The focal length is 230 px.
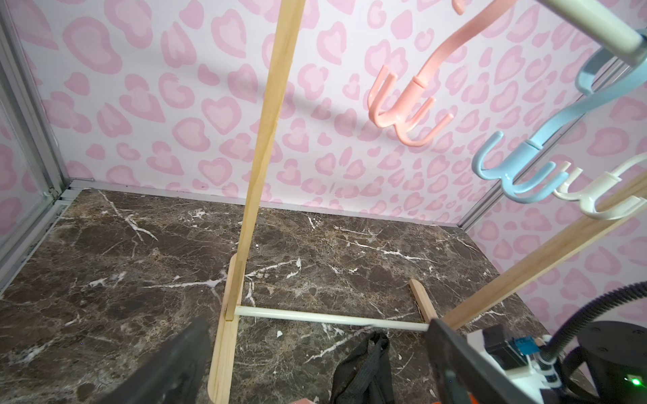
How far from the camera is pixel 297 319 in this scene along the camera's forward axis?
0.389 metres

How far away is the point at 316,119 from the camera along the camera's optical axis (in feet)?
1.674

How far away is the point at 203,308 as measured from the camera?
0.369 metres

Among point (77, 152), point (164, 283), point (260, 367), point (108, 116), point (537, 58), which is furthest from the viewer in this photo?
point (537, 58)

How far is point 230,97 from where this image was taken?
44.3 cm

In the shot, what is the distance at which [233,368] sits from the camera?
32.6 centimetres

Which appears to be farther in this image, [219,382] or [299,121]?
[299,121]

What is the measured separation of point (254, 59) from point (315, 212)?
1.200ft

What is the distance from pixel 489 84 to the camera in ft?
1.810

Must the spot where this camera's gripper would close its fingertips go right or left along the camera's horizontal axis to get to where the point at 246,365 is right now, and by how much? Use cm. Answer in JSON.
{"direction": "left", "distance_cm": 10.3}

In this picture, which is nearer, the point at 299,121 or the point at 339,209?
the point at 299,121

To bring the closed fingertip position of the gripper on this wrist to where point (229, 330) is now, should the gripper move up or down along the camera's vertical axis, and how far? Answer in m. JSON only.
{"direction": "down", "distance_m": 0.135}

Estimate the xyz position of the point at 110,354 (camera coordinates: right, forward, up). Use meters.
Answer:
(-0.267, 0.293, -0.187)

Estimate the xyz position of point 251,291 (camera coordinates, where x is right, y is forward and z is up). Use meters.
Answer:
(-0.118, 0.415, -0.155)

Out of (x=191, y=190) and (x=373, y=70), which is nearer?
(x=373, y=70)

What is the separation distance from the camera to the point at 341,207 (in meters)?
0.706

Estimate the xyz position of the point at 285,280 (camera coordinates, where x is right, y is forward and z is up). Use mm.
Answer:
(-61, 453, -149)

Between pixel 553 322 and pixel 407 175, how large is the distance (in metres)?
0.577

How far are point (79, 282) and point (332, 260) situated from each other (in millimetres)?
436

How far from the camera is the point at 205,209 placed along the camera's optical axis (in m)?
0.513

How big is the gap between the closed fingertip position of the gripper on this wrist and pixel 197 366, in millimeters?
46

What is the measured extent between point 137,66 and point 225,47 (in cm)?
14.9

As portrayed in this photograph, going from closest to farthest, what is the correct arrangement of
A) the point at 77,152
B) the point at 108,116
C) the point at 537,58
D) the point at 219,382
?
1. the point at 219,382
2. the point at 108,116
3. the point at 77,152
4. the point at 537,58

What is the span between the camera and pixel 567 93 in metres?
0.615

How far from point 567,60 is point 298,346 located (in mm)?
867

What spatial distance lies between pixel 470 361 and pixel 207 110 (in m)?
0.508

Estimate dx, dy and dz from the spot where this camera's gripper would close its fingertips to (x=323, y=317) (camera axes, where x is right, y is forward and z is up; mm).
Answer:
(13, 307, -143)
